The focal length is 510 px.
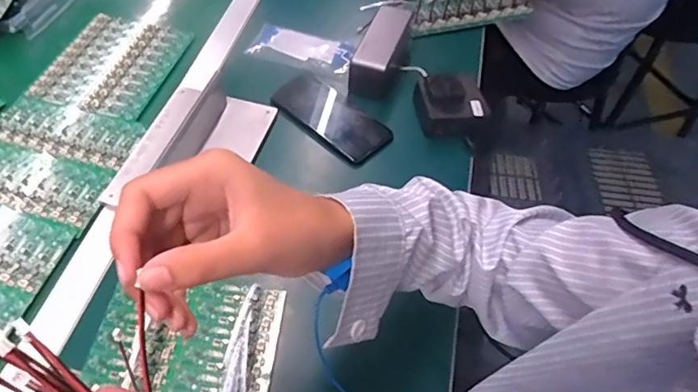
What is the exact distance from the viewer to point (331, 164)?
61.6 centimetres

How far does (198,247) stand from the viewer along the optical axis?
0.703 feet

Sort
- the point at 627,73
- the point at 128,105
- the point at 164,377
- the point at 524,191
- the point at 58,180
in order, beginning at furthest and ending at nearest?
1. the point at 627,73
2. the point at 524,191
3. the point at 128,105
4. the point at 58,180
5. the point at 164,377

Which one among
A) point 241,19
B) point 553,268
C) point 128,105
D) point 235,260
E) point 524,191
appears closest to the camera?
point 235,260

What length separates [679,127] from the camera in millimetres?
1617

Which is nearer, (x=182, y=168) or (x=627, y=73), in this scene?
(x=182, y=168)

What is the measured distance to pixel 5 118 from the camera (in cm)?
58.6

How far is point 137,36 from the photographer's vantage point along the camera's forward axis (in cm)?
70.4

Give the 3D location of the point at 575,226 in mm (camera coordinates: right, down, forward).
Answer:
(139, 19, 344)

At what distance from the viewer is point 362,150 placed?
60.5cm

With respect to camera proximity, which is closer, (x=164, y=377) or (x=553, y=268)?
(x=553, y=268)

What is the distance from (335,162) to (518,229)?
10.98 inches

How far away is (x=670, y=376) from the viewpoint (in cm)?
29.0

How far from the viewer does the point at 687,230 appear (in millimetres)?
277

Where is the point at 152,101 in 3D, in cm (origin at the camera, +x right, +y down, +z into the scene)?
(-25.8, -12.4, 62.7)

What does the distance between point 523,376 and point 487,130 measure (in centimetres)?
78.1

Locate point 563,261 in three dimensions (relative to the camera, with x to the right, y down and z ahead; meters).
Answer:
(0.128, 0.040, 0.333)

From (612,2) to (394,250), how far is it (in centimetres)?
87.7

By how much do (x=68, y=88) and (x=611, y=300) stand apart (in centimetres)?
64.5

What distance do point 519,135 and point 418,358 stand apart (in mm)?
728

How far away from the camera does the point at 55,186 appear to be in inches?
21.21

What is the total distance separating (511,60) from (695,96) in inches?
31.66
